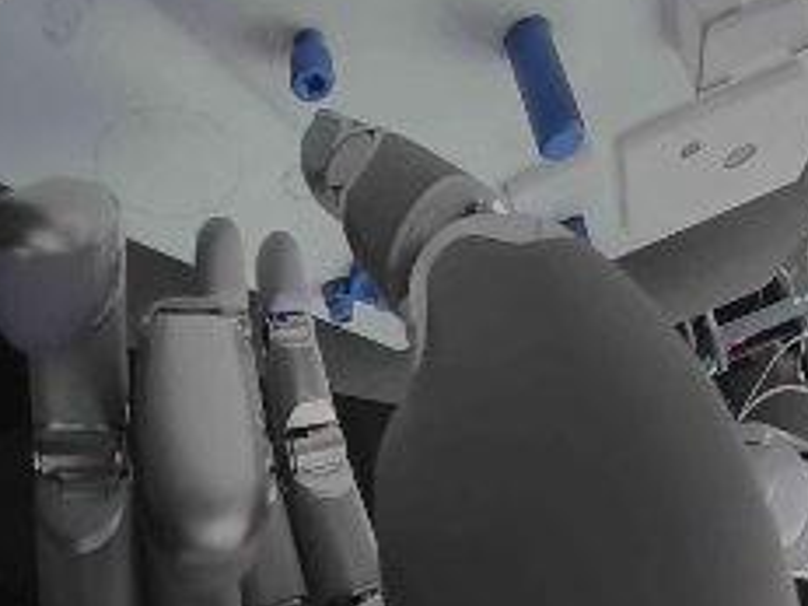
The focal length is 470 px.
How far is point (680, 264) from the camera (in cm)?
41.8
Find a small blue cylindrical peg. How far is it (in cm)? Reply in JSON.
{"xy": [309, 61], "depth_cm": 12.1}
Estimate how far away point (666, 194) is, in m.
0.27
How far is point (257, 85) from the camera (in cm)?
14.1
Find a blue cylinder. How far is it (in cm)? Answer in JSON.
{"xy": [536, 68], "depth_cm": 13.4}
